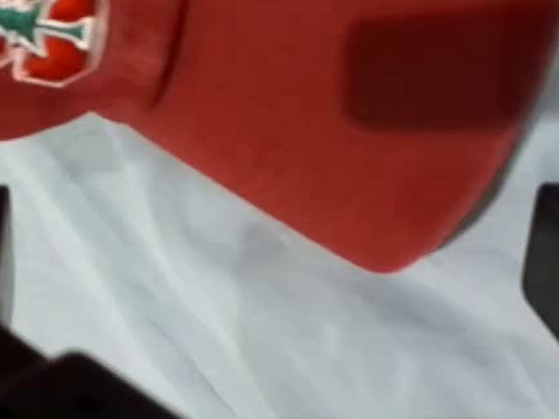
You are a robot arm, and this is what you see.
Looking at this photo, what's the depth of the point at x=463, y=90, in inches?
7.9 inches.
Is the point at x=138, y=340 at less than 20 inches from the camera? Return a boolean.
True
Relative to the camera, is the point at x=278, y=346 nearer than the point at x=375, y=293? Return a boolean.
False
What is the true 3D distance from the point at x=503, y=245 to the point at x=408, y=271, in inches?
1.2 inches.
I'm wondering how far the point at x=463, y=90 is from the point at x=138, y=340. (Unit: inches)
8.0 inches.
